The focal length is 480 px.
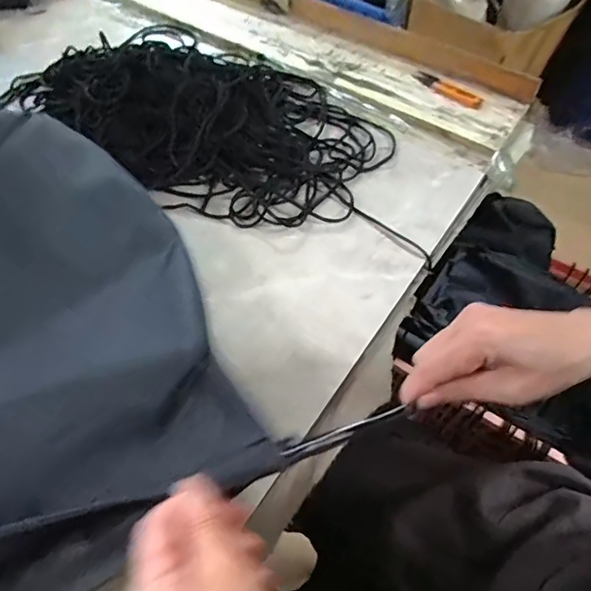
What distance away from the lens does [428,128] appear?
580 millimetres

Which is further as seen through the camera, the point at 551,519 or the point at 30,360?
the point at 551,519

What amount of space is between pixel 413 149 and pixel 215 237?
259mm

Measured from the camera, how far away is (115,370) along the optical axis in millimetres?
351

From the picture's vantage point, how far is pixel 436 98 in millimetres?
602

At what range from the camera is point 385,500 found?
1.712 feet

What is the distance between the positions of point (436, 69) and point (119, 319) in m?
0.513

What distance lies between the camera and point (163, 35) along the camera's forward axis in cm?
68.6

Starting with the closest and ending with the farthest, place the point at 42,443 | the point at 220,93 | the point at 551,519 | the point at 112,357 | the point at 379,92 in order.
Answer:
the point at 42,443 < the point at 112,357 < the point at 551,519 < the point at 220,93 < the point at 379,92

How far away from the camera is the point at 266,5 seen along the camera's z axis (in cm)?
70.8

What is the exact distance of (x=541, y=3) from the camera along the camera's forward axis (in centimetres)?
135.0

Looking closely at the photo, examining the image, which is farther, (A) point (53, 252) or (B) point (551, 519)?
(B) point (551, 519)

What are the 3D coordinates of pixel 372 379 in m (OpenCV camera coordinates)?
(0.077, 0.084, 0.482)

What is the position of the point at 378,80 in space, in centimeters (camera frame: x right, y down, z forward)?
(10.7, -27.7, 61.8)

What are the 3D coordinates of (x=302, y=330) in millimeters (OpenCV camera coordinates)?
(6, 32, 434)

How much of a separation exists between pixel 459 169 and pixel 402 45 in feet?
0.683

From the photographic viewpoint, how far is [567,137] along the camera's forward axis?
1555 millimetres

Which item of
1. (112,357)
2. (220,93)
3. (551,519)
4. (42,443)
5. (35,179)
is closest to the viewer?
(42,443)

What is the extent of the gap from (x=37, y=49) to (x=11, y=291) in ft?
1.537

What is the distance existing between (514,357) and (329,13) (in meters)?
0.583

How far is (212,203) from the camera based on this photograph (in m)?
0.511

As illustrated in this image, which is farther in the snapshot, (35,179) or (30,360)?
(35,179)

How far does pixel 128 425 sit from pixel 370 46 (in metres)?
0.586
